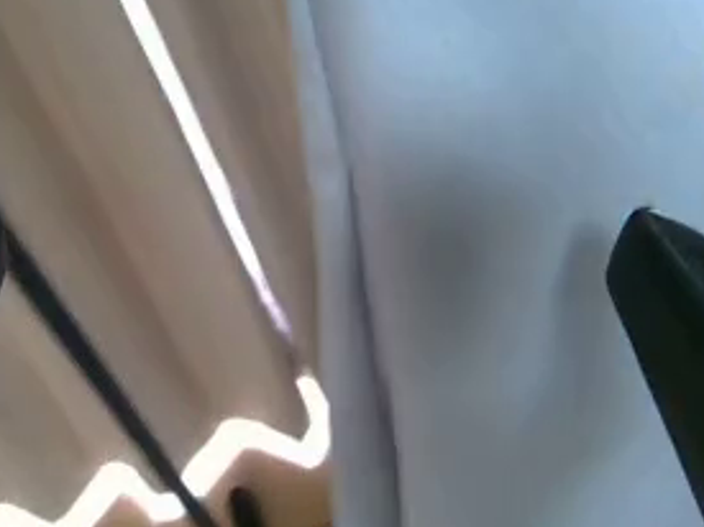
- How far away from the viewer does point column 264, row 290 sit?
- That's 89.8 centimetres.
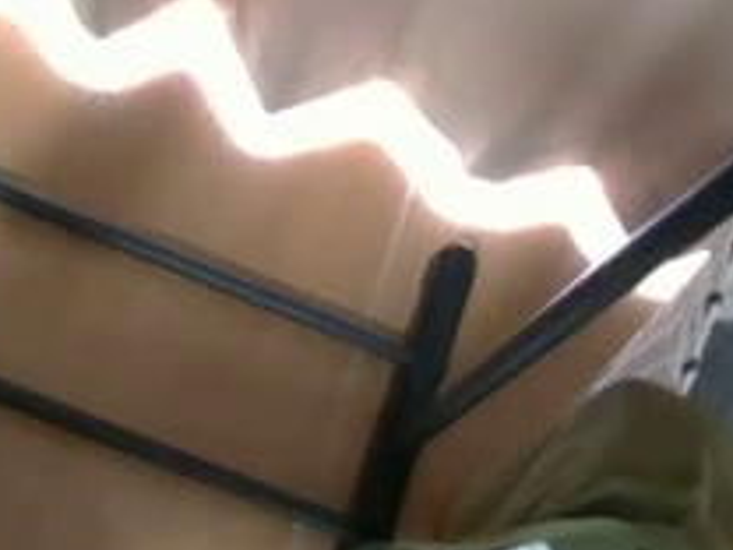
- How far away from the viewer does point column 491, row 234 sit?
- That's 106.6 centimetres.
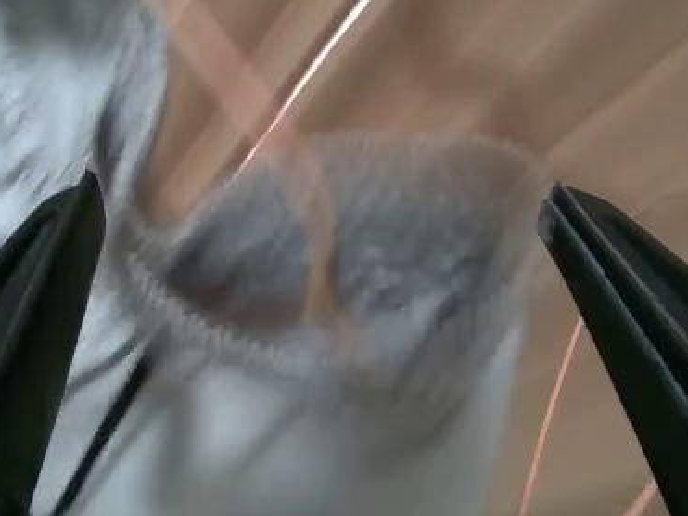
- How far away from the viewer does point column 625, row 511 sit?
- That's 74.0 centimetres.
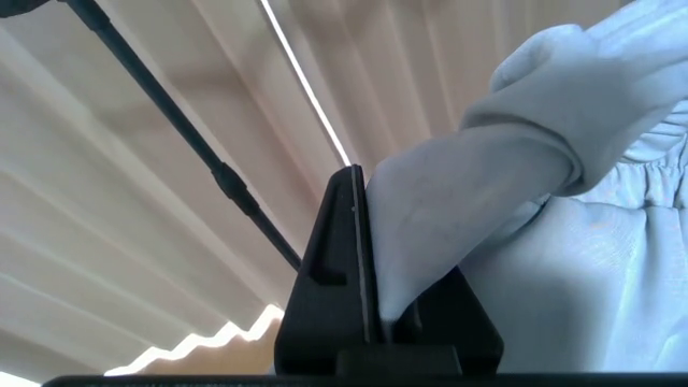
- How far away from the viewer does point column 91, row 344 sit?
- That's 108.1 centimetres.
